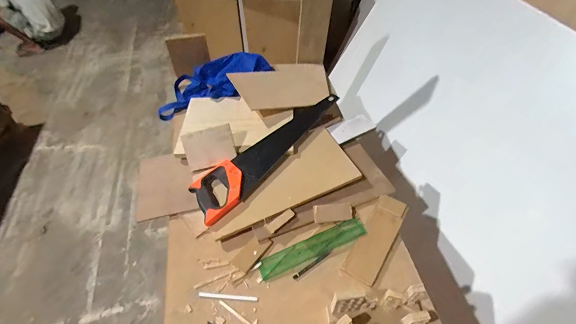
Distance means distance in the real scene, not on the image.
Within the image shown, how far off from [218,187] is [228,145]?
0.12 m

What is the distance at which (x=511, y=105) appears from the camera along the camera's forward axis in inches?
35.12

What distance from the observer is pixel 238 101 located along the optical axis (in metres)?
0.94

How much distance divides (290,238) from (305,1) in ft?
2.40

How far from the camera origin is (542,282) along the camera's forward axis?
2.609ft

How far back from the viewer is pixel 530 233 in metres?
0.84

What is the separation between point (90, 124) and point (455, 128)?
2308 millimetres

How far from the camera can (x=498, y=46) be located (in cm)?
93.5

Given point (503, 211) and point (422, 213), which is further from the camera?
point (422, 213)

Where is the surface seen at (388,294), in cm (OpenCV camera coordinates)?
(18.9, 24.9, 57.8)

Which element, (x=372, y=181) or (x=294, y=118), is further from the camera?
(x=294, y=118)

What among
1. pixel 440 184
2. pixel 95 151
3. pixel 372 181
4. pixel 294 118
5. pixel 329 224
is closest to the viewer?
pixel 329 224

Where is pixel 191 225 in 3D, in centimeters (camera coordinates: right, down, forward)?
(-23.4, 15.5, 74.6)

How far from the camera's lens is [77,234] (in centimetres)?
169.8

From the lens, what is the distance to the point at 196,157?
33.36 inches

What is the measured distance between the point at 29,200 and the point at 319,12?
2033mm

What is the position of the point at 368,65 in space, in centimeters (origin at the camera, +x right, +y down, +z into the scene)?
(38.4, -46.0, 146.5)

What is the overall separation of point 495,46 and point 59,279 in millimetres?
2086

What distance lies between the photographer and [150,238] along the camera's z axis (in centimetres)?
167.1

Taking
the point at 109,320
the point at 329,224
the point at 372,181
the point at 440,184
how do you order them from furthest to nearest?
the point at 109,320, the point at 440,184, the point at 372,181, the point at 329,224

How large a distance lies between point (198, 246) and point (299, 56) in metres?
0.75

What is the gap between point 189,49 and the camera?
3.372 ft

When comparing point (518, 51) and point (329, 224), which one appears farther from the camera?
point (518, 51)
